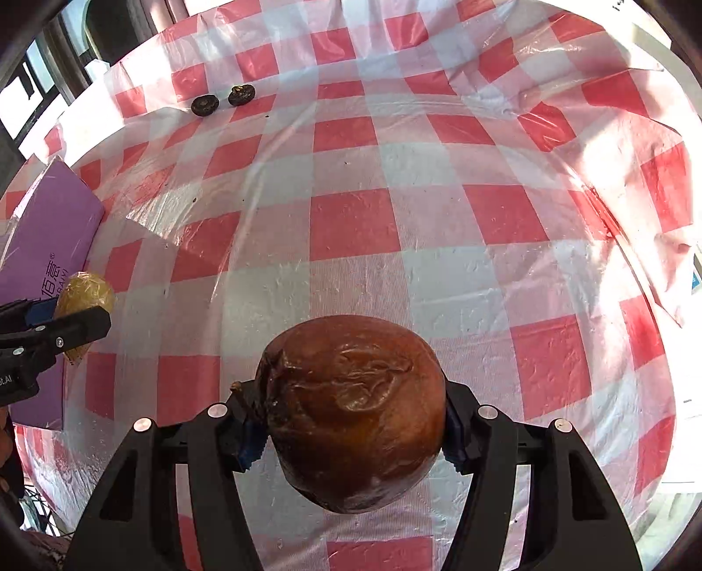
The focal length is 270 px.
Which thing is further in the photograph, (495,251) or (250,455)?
(495,251)

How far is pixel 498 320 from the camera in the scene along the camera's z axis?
138 millimetres

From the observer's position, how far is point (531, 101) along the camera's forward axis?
0.183 m

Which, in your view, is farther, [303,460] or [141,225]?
[141,225]

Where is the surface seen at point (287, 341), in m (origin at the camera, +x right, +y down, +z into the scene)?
(-0.019, 0.014, 0.076)

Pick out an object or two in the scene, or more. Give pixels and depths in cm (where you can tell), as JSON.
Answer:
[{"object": "yellow fruit", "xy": [86, 289]}, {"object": "dark reddish-brown wrapped fruit", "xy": [351, 403], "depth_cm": 6.0}]

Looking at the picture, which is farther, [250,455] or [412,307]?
[412,307]

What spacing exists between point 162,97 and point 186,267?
0.338 metres

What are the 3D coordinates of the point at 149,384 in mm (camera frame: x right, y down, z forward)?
(-141, 64, 141)

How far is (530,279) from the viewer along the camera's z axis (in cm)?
14.6

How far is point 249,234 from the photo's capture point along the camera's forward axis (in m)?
0.180

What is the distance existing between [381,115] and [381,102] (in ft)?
0.109

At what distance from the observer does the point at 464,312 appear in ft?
0.467

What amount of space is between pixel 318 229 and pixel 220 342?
0.096 m

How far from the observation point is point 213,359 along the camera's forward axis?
0.145 metres

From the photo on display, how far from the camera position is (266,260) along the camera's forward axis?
169 mm

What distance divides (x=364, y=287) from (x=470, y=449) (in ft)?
0.352

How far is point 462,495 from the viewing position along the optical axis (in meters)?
0.102
